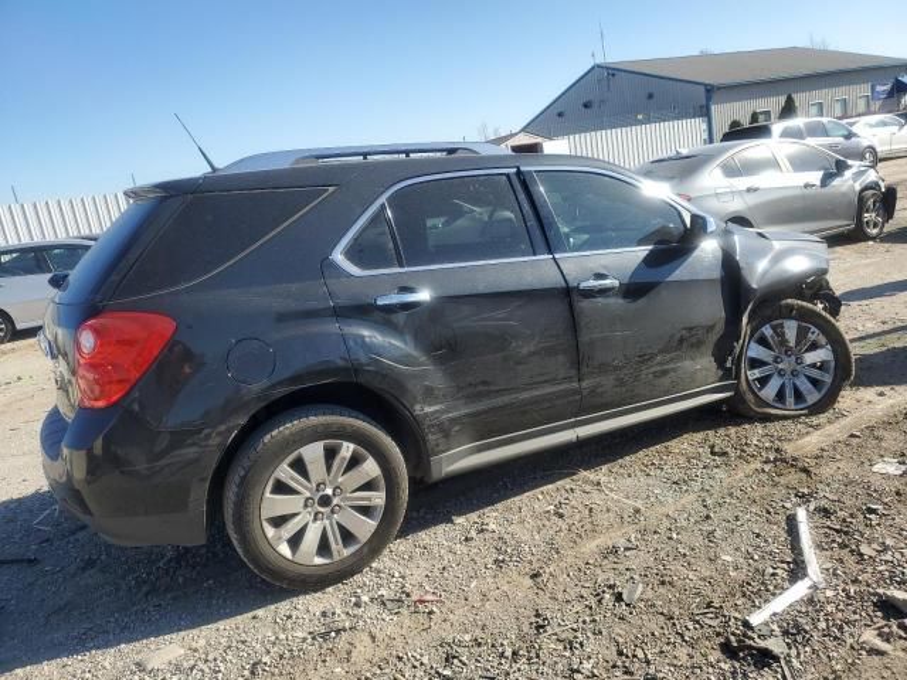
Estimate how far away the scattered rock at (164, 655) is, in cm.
291.8
